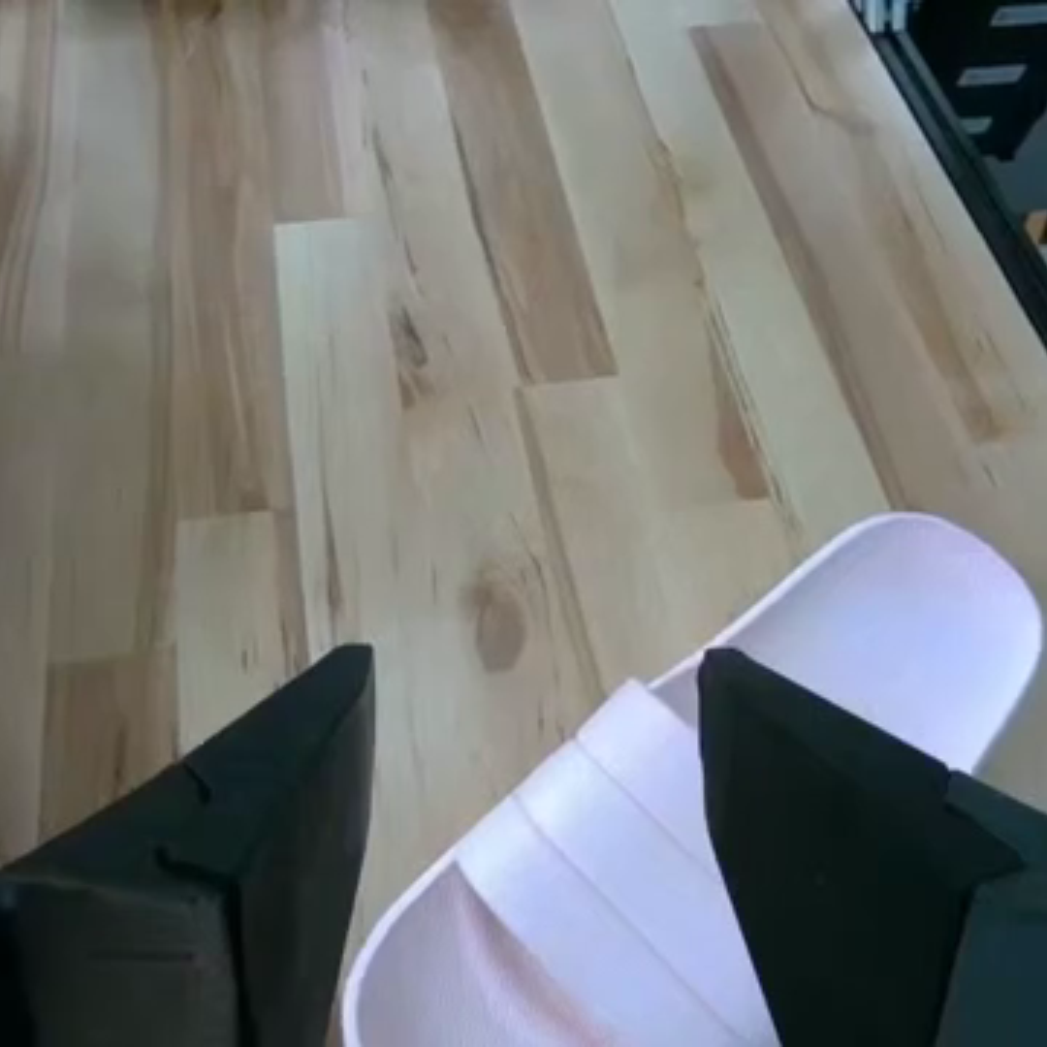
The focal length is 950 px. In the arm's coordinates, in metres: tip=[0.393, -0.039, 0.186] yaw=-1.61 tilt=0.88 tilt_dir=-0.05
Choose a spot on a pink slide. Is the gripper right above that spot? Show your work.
Pink slide: pixel (559, 940)
Spot straight below the gripper: (500, 908)
Offset right in the image ≈ 0.015 m
Offset up in the image ≈ -0.008 m
Image right, in the arm's axes = (cos(yaw), sin(yaw)) = (cos(-1.61), sin(-1.61)) = (-0.039, -0.999)
Image up, in the arm's axes = (-sin(yaw), cos(yaw)) = (0.999, -0.039)
Move = offset right * image right + offset up * image up = 0.015 * (-0.039, -0.999) + (-0.008) * (0.999, -0.039) = (-0.009, -0.015) m
Target = tip + move = (0.393, -0.039) + (-0.009, -0.015) = (0.384, -0.054) m
Length of the move = sqrt((-0.009)^2 + (-0.015)^2) = 0.017 m
Lined up (within 0.02 m)? 0.017 < 0.02, so yes
